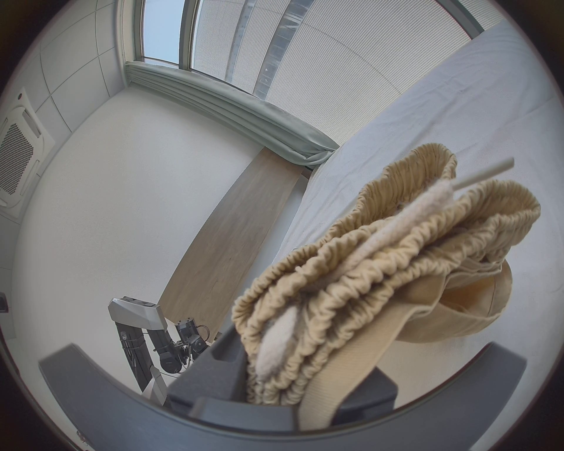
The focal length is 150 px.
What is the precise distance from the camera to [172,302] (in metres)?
0.708

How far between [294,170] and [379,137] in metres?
0.775

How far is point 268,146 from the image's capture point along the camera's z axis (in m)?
1.158

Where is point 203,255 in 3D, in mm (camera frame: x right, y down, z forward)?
(-470, 173, 844)

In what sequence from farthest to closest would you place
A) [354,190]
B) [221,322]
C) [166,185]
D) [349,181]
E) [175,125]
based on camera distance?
[175,125]
[166,185]
[221,322]
[349,181]
[354,190]

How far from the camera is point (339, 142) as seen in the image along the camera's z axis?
106.6 cm

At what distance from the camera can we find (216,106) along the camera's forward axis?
0.984 m

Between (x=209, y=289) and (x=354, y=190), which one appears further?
(x=209, y=289)

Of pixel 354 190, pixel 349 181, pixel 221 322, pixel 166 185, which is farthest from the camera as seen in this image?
pixel 166 185

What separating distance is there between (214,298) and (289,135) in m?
1.226

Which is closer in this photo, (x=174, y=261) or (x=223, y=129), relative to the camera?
(x=174, y=261)

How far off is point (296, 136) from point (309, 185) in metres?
0.386

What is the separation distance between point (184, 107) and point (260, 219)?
1.379 m

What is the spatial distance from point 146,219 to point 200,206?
38.2cm

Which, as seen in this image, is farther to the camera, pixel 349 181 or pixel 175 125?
pixel 175 125

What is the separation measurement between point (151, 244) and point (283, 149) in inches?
45.25

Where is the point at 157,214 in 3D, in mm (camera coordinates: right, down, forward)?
(-806, -76, 823)

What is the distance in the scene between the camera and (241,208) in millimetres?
1007

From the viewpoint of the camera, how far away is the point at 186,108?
3.577 ft

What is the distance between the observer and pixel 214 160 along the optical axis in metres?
1.068

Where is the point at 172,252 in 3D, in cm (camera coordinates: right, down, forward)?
(-66.5, 15.7, 80.1)

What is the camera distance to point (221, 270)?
2.804 ft

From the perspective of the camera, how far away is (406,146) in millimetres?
357
